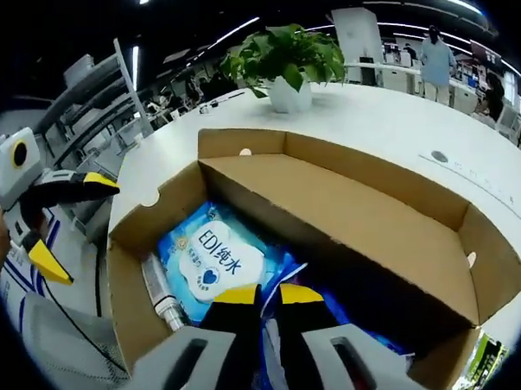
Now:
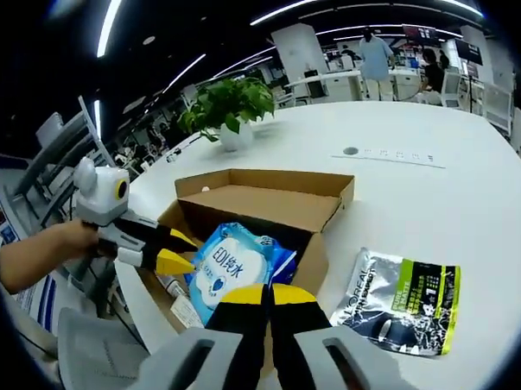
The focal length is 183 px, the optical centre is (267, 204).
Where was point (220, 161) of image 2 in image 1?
[267, 121]
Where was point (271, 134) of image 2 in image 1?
[330, 105]
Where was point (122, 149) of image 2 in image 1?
[157, 98]
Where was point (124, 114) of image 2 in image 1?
[165, 64]
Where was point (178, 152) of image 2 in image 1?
[214, 105]
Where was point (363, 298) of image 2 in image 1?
out of view
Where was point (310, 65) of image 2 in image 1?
[368, 51]
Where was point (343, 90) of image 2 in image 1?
[399, 85]
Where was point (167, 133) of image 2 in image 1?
[206, 87]
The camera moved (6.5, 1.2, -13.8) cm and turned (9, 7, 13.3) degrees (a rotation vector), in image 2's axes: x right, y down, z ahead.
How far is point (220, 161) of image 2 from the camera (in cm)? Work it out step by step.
Same point in image 1: (267, 121)
Lens distortion: too large to triangulate
Depth by eye ≈ 66.7 cm
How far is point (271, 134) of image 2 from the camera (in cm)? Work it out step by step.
Same point in image 1: (330, 105)
Lens distortion: too large to triangulate
Depth by eye ≈ 70.3 cm
